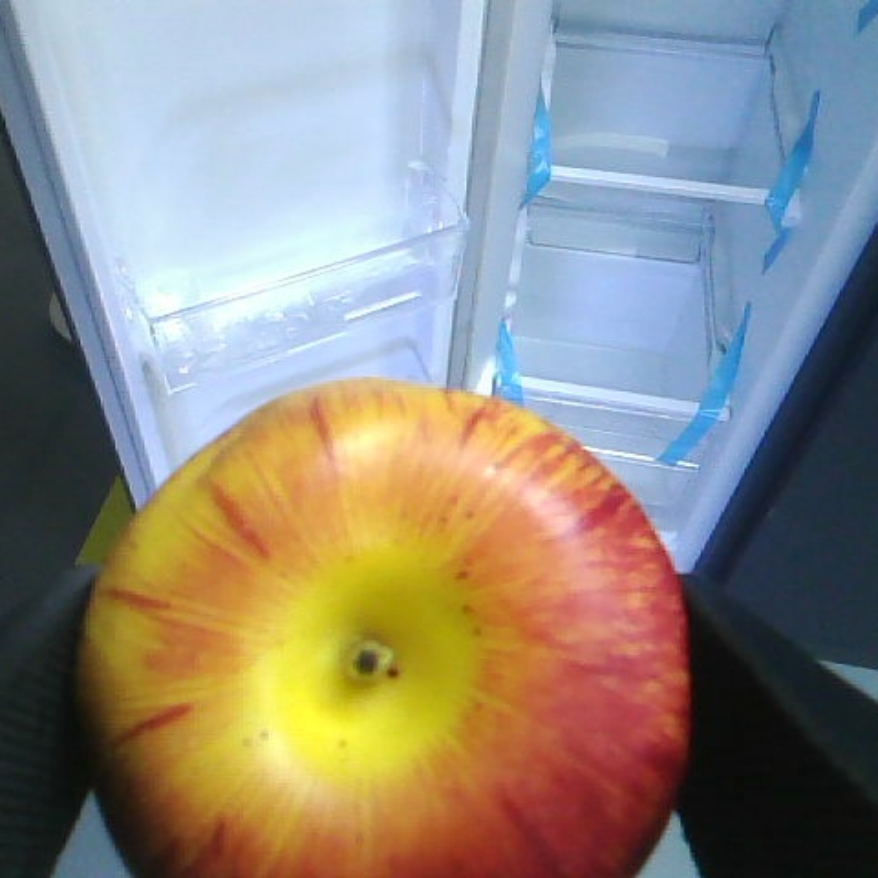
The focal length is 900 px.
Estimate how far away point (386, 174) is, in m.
0.764
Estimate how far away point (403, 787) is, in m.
0.089
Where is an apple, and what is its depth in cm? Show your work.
Position in the image: (383, 641)
Edges: (85, 628), (685, 628)
Apparent size = 685 - 85 = 600 px
Real size ~ 6.5 cm
Depth = focal length * real size / apparent size = 900 * 6.5 / 600 = 9.8 cm
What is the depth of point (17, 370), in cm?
166.9
